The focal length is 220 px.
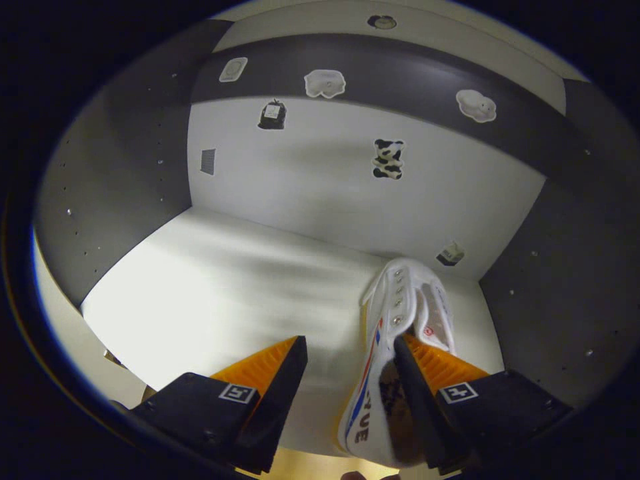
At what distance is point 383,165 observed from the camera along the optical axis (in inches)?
8.42

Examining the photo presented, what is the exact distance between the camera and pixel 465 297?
227mm

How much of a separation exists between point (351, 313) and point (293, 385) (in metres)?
0.11

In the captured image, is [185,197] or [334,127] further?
[185,197]

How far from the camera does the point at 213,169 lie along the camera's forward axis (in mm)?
270

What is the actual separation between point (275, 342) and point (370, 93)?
0.29m

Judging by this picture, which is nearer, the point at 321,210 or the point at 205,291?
the point at 205,291

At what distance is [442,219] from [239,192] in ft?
0.89

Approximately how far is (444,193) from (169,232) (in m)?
0.37

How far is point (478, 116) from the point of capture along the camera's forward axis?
0.14m

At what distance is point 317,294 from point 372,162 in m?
0.17

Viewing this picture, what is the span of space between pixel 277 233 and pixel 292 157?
11.9 centimetres

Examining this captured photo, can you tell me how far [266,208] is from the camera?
0.943 feet

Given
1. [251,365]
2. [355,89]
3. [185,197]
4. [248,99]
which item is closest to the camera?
[251,365]

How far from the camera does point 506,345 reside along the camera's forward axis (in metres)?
0.14

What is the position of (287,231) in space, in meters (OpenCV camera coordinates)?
(-0.047, -0.013, 0.301)

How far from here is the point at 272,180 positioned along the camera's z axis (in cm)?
26.0

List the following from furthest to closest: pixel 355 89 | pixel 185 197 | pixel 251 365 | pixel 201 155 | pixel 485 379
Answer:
pixel 185 197, pixel 201 155, pixel 355 89, pixel 251 365, pixel 485 379

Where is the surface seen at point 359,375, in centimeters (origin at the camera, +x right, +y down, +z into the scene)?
(2.8, 12.5, 14.0)

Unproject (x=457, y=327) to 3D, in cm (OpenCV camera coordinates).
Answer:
(15.1, 11.2, 18.4)

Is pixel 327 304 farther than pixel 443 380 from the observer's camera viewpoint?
Yes

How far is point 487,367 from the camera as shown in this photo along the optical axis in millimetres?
131

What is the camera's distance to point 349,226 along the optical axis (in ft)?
0.89
